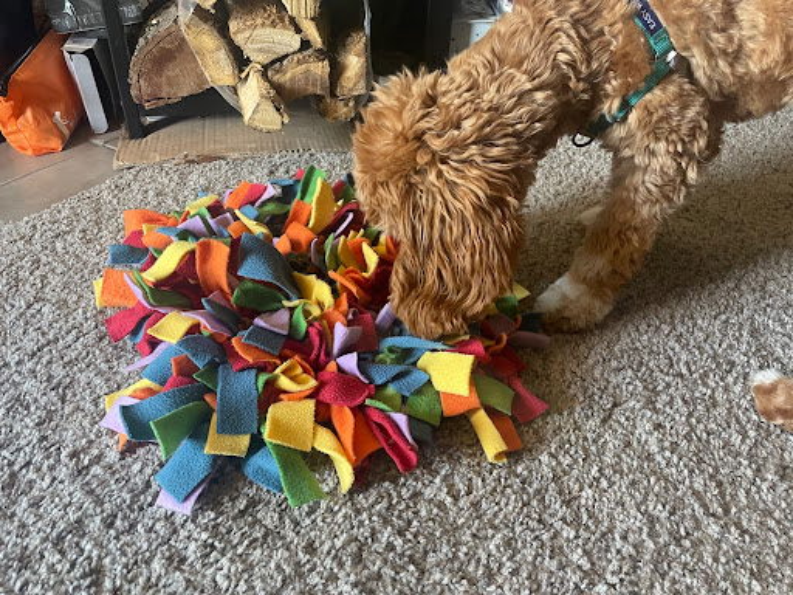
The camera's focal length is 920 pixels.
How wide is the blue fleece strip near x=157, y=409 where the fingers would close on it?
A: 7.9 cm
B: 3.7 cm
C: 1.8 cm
B
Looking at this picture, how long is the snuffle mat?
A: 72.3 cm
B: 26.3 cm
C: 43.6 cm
C
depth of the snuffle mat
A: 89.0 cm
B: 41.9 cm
A
